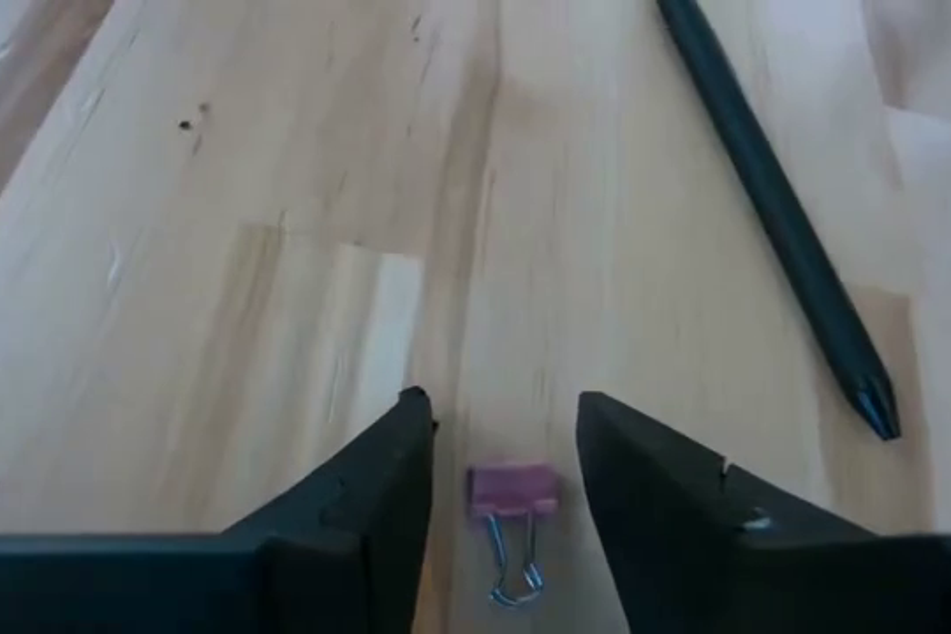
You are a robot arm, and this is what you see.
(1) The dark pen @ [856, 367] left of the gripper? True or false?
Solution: false
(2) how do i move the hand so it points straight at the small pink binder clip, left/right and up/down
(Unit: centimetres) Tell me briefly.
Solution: Just 0.0 centimeters left and 1.2 centimeters down.
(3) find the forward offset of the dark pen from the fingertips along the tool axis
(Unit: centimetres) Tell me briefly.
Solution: 2.2 centimeters ahead.
